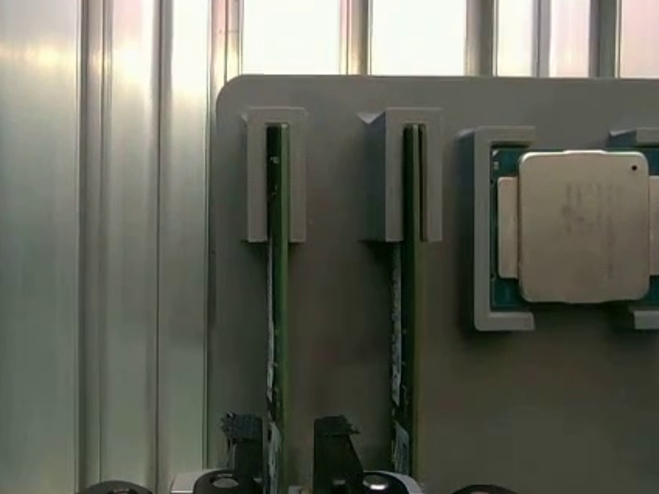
How far off is the CPU located at (583, 226) from whoever took this picture?
1: 9.7 cm
2: 18.0 cm
3: 33.7 cm
2
Camera-to-ram located at (275, 314) range?
1: 16.7 cm
2: 32.7 cm
3: 125.3 cm
4: 64.0 cm
1
what is distance of the grey holder located at (342, 378) to the camera
1: 8.1 cm
2: 18.6 cm
3: 12.3 cm
4: 5.4 cm
2
Estimate the true distance between the ram located at (275, 314) and the CPU located at (583, 226).
1: 9.0 cm
2: 13.8 cm
1
distance from camera to point (188, 359)?
1: 18.9 cm
2: 40.6 cm
1
